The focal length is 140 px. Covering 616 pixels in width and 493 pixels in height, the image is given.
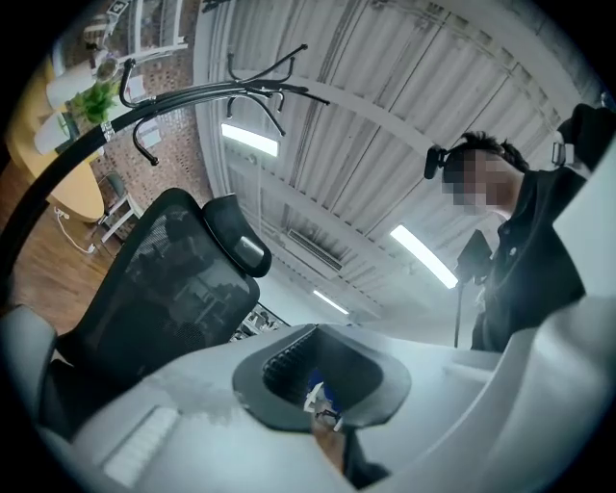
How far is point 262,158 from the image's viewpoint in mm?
2339

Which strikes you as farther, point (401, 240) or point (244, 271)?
point (401, 240)

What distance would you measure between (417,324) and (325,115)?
3.84m

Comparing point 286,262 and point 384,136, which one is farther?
point 286,262

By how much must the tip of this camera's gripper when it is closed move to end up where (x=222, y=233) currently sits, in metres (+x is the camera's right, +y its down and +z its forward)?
(-0.300, -0.102, 0.314)

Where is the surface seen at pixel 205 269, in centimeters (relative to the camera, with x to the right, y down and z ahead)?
(-32.2, 6.2, 37.5)

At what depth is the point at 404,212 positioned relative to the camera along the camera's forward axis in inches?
69.68

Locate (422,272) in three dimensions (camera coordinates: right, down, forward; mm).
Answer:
(1908, 427, 2181)

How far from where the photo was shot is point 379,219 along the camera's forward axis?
2.06 metres

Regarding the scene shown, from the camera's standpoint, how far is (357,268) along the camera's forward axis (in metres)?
3.09

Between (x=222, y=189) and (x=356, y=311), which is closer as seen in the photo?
(x=222, y=189)

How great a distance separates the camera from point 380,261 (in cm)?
231.2

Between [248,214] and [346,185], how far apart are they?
2.63 meters

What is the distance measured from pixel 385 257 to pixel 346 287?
1.58 meters

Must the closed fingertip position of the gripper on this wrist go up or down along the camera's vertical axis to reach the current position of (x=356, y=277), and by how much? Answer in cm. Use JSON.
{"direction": "down", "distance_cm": 64.3}

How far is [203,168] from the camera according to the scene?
2416 mm

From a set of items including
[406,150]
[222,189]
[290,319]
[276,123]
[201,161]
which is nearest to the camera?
[276,123]

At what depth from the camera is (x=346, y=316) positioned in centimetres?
420.3

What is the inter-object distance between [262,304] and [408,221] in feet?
13.45

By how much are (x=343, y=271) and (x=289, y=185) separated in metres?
2.27

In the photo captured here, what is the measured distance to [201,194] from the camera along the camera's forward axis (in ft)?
8.99

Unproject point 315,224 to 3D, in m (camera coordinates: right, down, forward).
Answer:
(0.044, -0.474, 2.859)

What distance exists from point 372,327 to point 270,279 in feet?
10.69

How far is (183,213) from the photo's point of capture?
0.978 feet

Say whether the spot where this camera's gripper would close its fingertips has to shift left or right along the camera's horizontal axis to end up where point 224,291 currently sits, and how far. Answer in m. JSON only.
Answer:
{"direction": "left", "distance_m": 0.309}

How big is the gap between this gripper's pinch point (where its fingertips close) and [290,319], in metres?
4.40

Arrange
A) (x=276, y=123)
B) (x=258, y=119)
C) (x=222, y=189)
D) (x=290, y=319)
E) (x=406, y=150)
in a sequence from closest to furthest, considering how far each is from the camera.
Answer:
(x=276, y=123) < (x=406, y=150) < (x=258, y=119) < (x=222, y=189) < (x=290, y=319)
